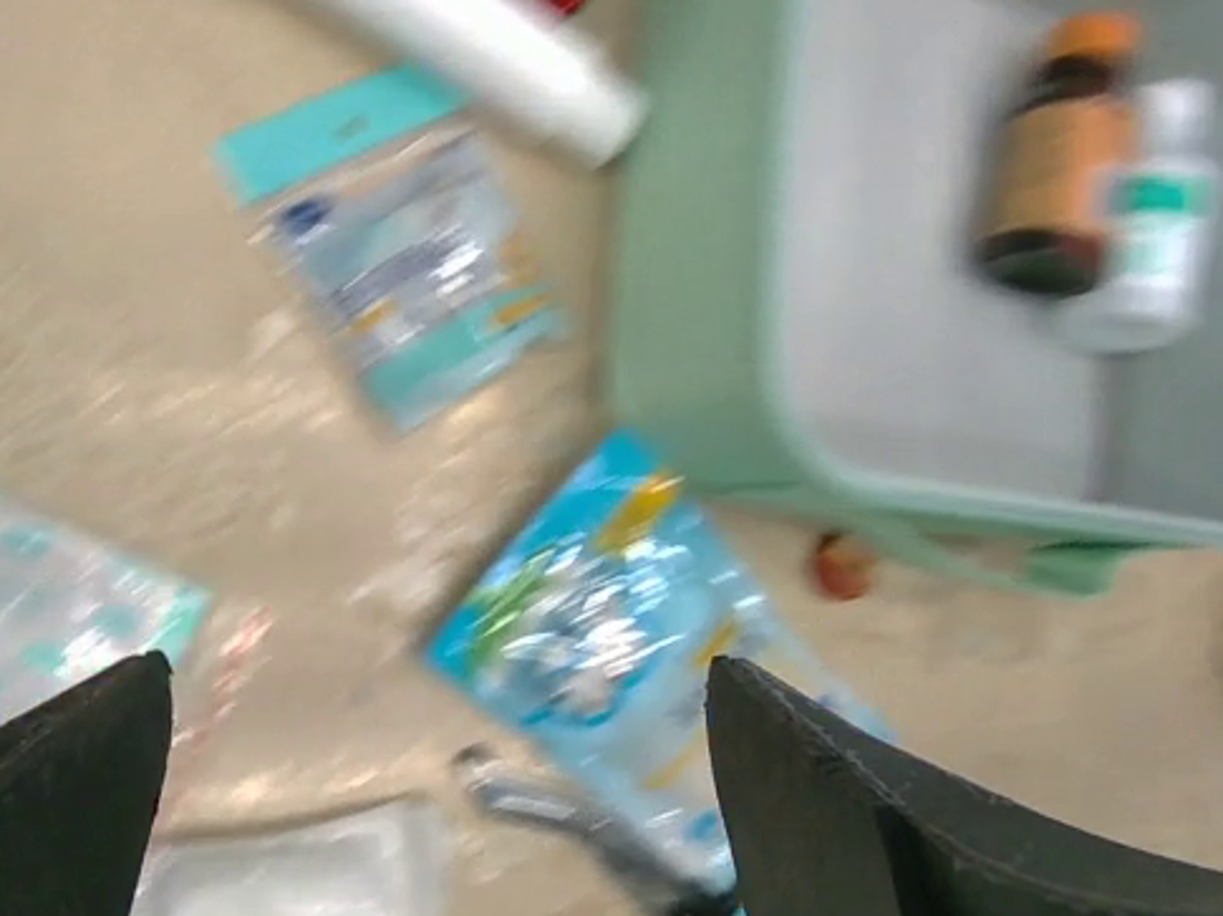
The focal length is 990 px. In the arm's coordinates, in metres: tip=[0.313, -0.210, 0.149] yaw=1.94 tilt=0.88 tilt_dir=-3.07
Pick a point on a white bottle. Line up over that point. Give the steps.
White bottle: at (1166, 195)
Where the gripper would land: (283, 590)
Offset right in the picture: about 0.322 m
Offset up in the picture: about 0.144 m
Picture right, in the arm's axes = (cos(yaw), sin(yaw)) = (cos(1.94), sin(1.94)) = (-0.361, 0.933)
Picture up, in the arm's axes = (-sin(yaw), cos(yaw)) = (-0.933, -0.361)
Move = offset right * picture right + offset up * picture up = 0.322 * (-0.361, 0.933) + 0.144 * (-0.933, -0.361) = (-0.251, 0.248) m
Target = tip + move = (0.313, -0.210) + (-0.251, 0.248) = (0.062, 0.038) m
Length of the move = sqrt((-0.251)^2 + 0.248^2) = 0.353 m
Lined up before moving (within 0.02 m)? 0.353 >= 0.02, so no
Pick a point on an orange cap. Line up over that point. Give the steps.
Orange cap: at (1093, 36)
Where the gripper would land: (283, 590)
Offset right in the picture: about 0.291 m
Offset up in the picture: about 0.201 m
Picture right, in the arm's axes = (cos(yaw), sin(yaw)) = (cos(1.94), sin(1.94)) = (-0.361, 0.933)
Picture up, in the arm's axes = (-sin(yaw), cos(yaw)) = (-0.933, -0.361)
Move = offset right * picture right + offset up * picture up = 0.291 * (-0.361, 0.933) + 0.201 * (-0.933, -0.361) = (-0.293, 0.199) m
Target = tip + move = (0.313, -0.210) + (-0.293, 0.199) = (0.020, -0.011) m
Length of the move = sqrt((-0.293)^2 + 0.199^2) = 0.354 m
Lined up before moving (within 0.02 m)? 0.354 >= 0.02, so no
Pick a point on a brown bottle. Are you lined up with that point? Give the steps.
Brown bottle: at (1070, 127)
Where the gripper would land: (283, 590)
Offset right in the picture: about 0.273 m
Offset up in the picture: about 0.163 m
Picture right, in the arm's axes = (cos(yaw), sin(yaw)) = (cos(1.94), sin(1.94)) = (-0.361, 0.933)
Picture up, in the arm's axes = (-sin(yaw), cos(yaw)) = (-0.933, -0.361)
Move = offset right * picture right + offset up * picture up = 0.273 * (-0.361, 0.933) + 0.163 * (-0.933, -0.361) = (-0.251, 0.196) m
Target = tip + move = (0.313, -0.210) + (-0.251, 0.196) = (0.062, -0.014) m
Length of the move = sqrt((-0.251)^2 + 0.196^2) = 0.318 m
Lined up (within 0.02 m)? 0.318 >= 0.02, so no
